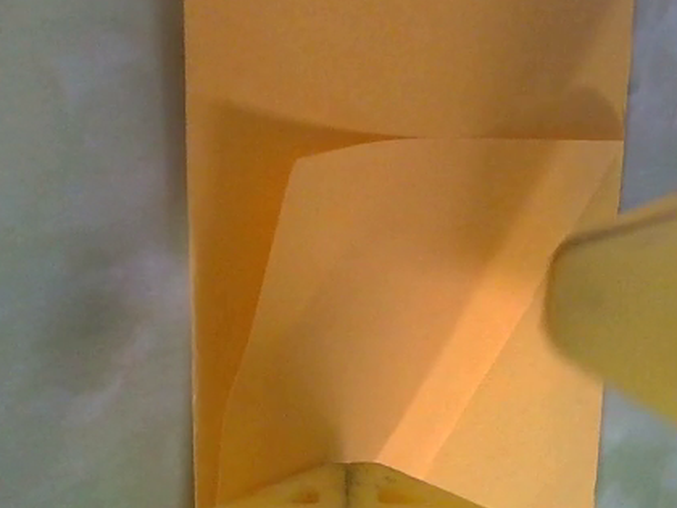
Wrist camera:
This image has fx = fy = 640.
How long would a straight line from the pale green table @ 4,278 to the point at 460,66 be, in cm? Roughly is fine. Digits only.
7
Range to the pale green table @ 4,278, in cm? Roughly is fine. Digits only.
6
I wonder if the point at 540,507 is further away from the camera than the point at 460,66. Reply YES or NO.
YES
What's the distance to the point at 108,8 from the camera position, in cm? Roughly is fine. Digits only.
6
